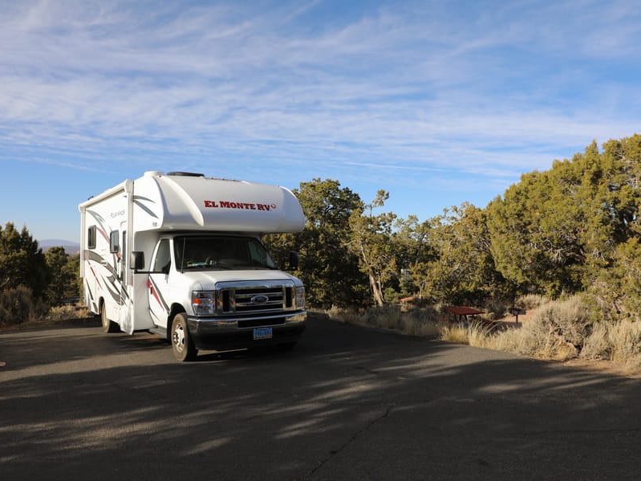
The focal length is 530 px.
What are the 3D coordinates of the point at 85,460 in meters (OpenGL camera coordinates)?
(-2.06, -1.92, -4.69)

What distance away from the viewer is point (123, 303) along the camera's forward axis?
11218 mm

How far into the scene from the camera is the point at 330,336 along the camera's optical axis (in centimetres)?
1194

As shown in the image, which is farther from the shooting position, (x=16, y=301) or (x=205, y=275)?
(x=16, y=301)

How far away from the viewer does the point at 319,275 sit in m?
27.7

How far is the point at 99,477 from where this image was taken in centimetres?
432

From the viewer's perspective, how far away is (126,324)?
1107 centimetres

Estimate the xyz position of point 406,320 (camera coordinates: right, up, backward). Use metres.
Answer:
(2.13, -1.99, -13.14)

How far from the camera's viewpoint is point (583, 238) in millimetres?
13448

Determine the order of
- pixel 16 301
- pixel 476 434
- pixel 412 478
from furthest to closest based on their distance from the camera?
pixel 16 301 > pixel 476 434 > pixel 412 478

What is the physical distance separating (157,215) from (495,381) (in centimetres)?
627

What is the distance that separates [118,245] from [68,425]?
612 centimetres

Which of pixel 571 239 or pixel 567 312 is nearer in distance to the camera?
pixel 567 312

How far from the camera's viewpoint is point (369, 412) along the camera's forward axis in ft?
19.7

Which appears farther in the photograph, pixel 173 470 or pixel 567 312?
pixel 567 312

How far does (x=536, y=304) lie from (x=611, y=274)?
10.5 m

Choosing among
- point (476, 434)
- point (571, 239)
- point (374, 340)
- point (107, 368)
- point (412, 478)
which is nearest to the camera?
point (412, 478)

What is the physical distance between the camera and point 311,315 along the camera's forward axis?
16744 mm

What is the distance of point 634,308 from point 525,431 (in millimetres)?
8788

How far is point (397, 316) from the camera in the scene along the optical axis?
14.0m

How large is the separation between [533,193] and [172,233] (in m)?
12.0

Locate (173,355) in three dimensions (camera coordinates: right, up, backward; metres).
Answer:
(-2.68, -2.10, -9.77)

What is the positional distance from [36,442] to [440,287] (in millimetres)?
18161
